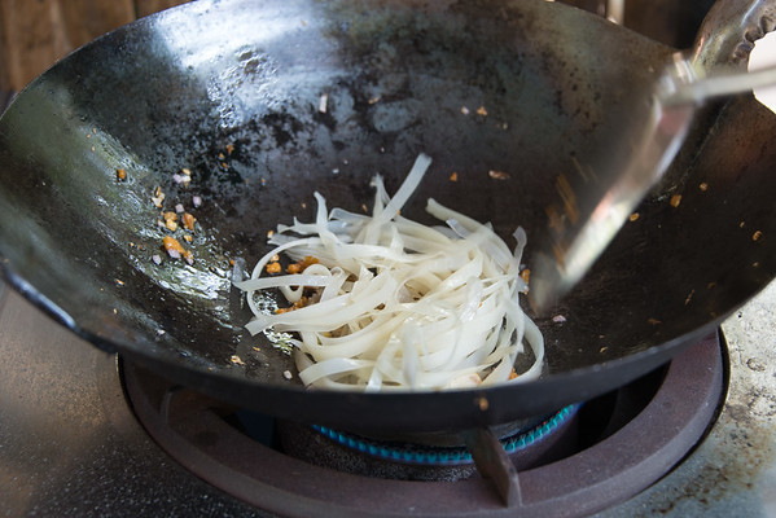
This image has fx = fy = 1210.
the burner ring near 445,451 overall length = 123 millimeters
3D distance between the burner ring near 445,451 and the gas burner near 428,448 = 8 millimeters
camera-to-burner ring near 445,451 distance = 574 millimeters
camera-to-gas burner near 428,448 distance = 577 millimeters
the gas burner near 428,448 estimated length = 138 millimeters
